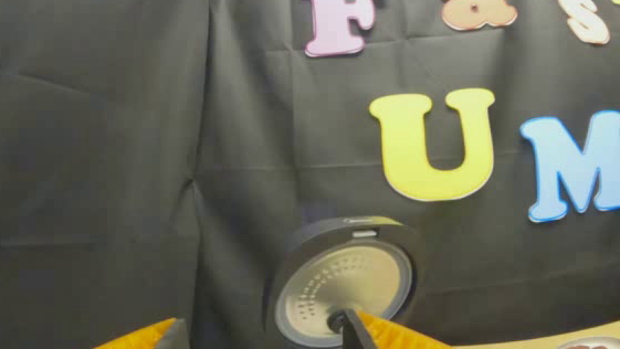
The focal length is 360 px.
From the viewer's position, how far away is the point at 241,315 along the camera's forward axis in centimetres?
100.6

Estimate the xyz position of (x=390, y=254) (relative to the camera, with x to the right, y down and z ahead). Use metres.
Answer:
(0.119, 0.134, 0.495)

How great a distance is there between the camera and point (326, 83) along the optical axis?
1060 mm

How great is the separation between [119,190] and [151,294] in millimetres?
340

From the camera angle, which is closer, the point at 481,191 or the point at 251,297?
the point at 481,191

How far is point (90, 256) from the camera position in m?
0.699

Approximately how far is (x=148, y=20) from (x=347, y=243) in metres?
0.989

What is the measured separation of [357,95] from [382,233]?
669 millimetres

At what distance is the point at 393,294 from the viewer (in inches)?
21.02

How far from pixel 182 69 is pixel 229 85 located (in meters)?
0.172

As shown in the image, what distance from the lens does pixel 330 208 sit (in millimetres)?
989

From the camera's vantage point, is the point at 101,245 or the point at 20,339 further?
the point at 101,245

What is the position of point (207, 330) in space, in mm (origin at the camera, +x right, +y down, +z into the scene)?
(-315, 589, 1015)

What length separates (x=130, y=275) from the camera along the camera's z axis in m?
0.801

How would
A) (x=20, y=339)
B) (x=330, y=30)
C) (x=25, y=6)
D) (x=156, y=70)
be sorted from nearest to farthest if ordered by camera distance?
(x=20, y=339) → (x=25, y=6) → (x=156, y=70) → (x=330, y=30)

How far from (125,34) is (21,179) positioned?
573mm

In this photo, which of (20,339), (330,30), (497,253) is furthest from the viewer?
(330,30)

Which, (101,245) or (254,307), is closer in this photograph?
(101,245)

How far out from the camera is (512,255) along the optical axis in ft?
2.821

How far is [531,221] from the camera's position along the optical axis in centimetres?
85.9

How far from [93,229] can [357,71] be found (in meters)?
0.905

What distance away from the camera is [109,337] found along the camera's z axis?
698mm

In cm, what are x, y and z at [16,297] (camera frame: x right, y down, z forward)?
(-58.9, 31.8, 50.1)
